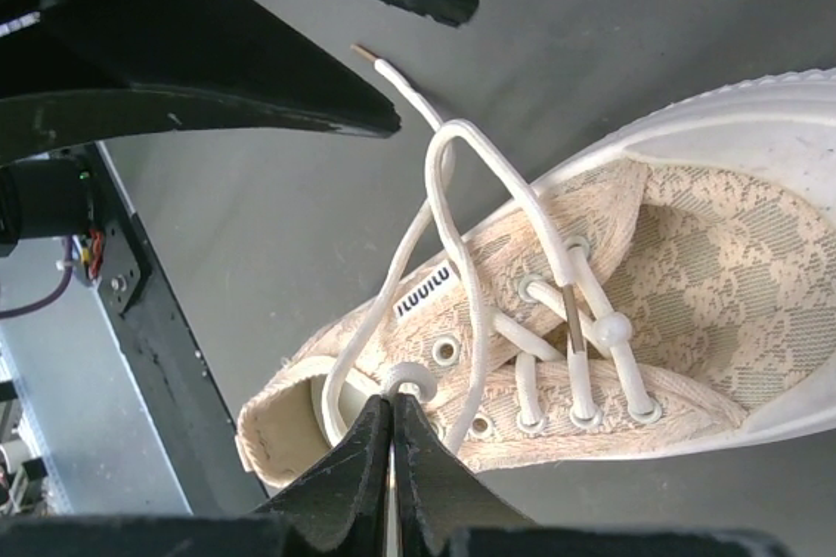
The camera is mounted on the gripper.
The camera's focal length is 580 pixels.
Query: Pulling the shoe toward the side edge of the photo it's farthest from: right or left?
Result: left
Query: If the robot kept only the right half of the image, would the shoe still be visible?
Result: yes
